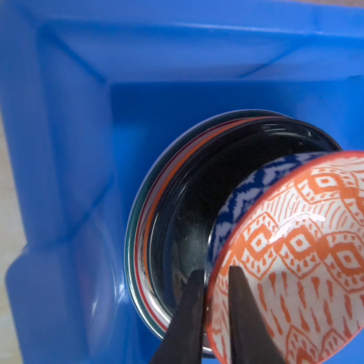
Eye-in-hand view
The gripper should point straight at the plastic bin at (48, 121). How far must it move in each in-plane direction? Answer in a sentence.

To line the gripper up with the plastic bin at (48, 121), it should move 5.5 cm to the left and 6.4 cm up.

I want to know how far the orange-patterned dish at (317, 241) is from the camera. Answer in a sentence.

The image puts the orange-patterned dish at (317, 241) at a depth of 14.0 cm.

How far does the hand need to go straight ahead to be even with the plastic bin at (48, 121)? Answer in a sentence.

The approach-axis offset between the TCP and the plastic bin at (48, 121) is 1.1 cm.

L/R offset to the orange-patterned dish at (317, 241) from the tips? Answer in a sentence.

The left-right offset of the orange-patterned dish at (317, 241) with respect to the end effector is 6.6 cm to the right.

